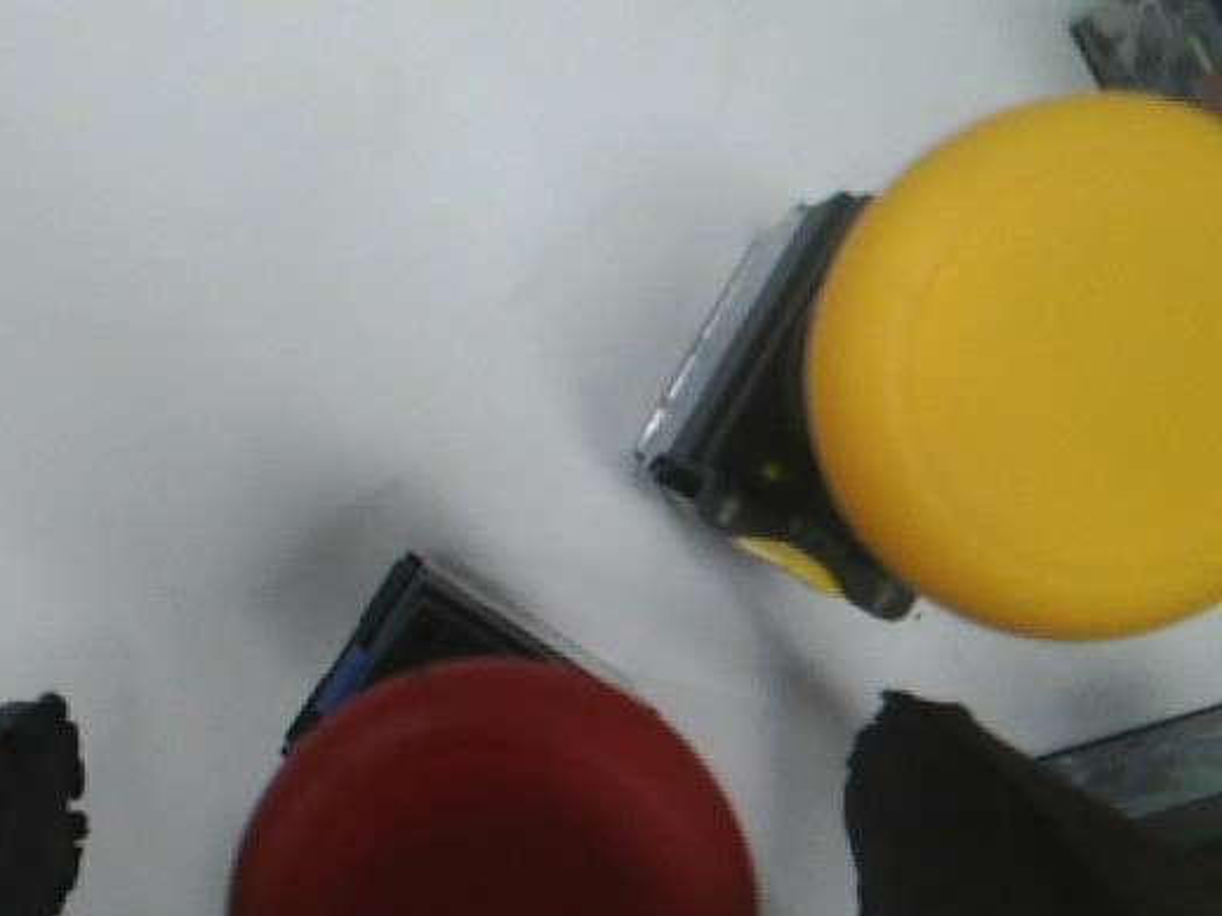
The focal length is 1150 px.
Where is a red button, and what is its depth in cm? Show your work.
Position in the image: (493, 912)
Edges: (231, 894), (754, 894)
Apparent size = 754 − 231 = 523 px
True size ≈ 3.7 cm
Depth = focal length × true size ÷ apparent size = 1150 × 3.7 ÷ 523 = 8.1 cm
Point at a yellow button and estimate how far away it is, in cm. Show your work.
Position in the image: (1015, 340)
Edges: (1014, 109), (1014, 629)
Apparent size = 629 − 109 = 520 px
True size ≈ 3.6 cm
Depth = focal length × true size ÷ apparent size = 1150 × 3.6 ÷ 520 = 8.0 cm
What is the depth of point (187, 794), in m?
0.156
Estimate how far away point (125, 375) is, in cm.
15.3
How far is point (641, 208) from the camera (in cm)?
15.3
